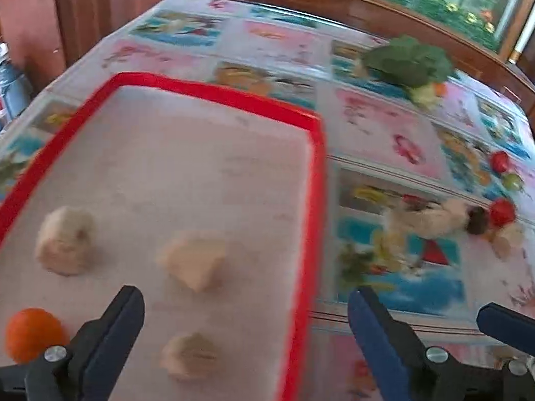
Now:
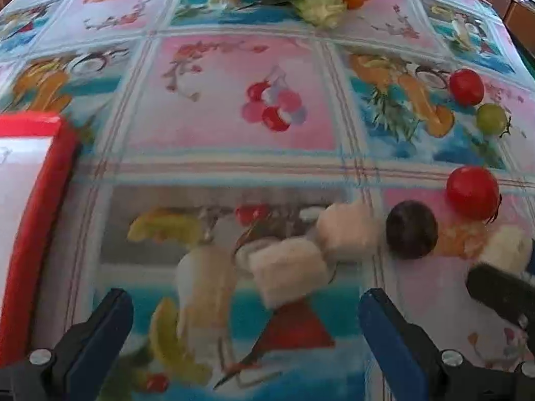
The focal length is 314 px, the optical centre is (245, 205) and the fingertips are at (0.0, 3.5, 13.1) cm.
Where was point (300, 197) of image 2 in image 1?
[429, 197]
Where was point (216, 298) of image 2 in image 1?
[399, 232]
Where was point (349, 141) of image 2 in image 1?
[445, 177]
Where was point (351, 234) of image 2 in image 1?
[459, 212]
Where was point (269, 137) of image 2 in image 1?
[410, 166]
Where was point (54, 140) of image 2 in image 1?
[314, 129]
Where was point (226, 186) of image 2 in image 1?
[396, 183]
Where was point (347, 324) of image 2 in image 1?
[454, 257]
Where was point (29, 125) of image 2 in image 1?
[281, 110]
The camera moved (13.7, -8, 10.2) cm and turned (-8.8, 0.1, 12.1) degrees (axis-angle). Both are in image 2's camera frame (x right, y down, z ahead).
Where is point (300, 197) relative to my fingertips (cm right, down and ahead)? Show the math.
In image 1: (429, 197)
Lens distortion: too large to triangulate
Depth by eye ≈ 15.5 cm
Right of the camera = (x - centre x) · depth / focal length = (300 - 245) · 15.5 / 314 = 2.7 cm
Down from the camera = (y - centre y) · depth / focal length = (197 - 205) · 15.5 / 314 = -0.4 cm
From the fingertips = (right, down, depth) - fingertips = (2.7, -0.4, 15.5) - (0.0, 3.5, 13.1) = (2.7, -3.9, 2.4) cm
Would closing now pinch that exact spot? no
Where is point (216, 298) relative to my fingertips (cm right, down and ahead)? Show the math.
In image 1: (399, 232)
Lens distortion: too large to triangulate
Depth by eye ≈ 13.0 cm
Right of the camera = (x - centre x) · depth / focal length = (216 - 245) · 13.0 / 314 = -1.2 cm
Down from the camera = (y - centre y) · depth / focal length = (298 - 205) · 13.0 / 314 = 3.9 cm
From the fingertips = (right, down, depth) - fingertips = (-1.2, 3.9, 13.0) - (0.0, 3.5, 13.1) = (-1.2, 0.4, -0.1) cm
Would closing now pinch that exact spot? yes
